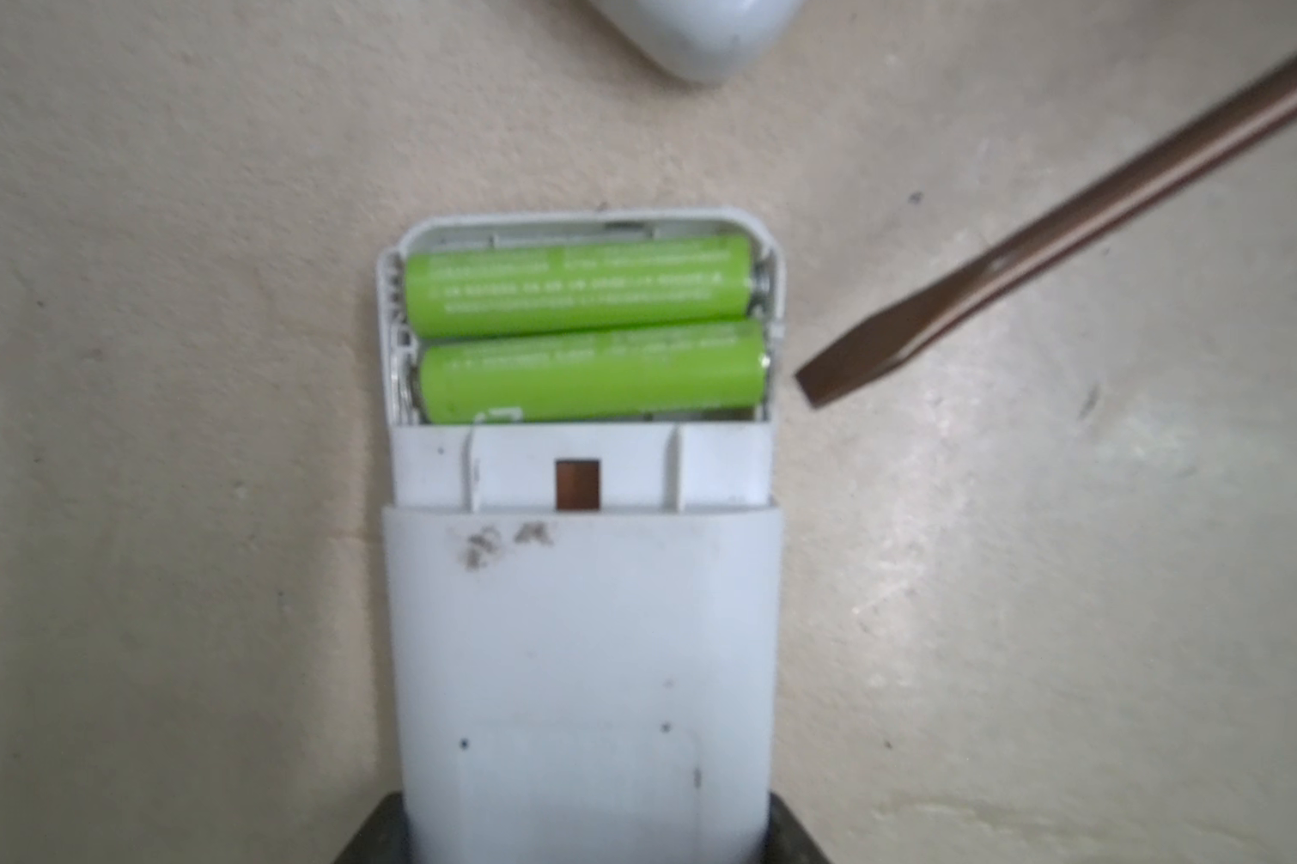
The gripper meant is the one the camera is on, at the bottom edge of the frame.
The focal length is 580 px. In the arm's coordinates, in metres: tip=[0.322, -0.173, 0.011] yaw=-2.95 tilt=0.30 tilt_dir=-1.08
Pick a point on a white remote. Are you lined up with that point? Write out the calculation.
White remote: at (582, 641)
Going straight down, the gripper lands at: (574, 830)
Gap right in the image ≈ 0.003 m
Gap up in the image ≈ 0.037 m
Image right, in the arm's axes = (cos(yaw), sin(yaw)) = (cos(-2.95), sin(-2.95)) = (-0.982, -0.190)
Image up, in the arm's axes = (-sin(yaw), cos(yaw)) = (0.190, -0.982)
Move = gap right · image right + gap up · image up = 0.003 · (-0.982, -0.190) + 0.037 · (0.190, -0.982) = (0.004, -0.037) m
New position = tip + move = (0.322, -0.173) + (0.004, -0.037) = (0.326, -0.210) m
Distance to move = √(0.004² + (-0.037)²) = 0.037 m
Lined up (within 0.02 m)? 0.037 ≥ 0.02, so no
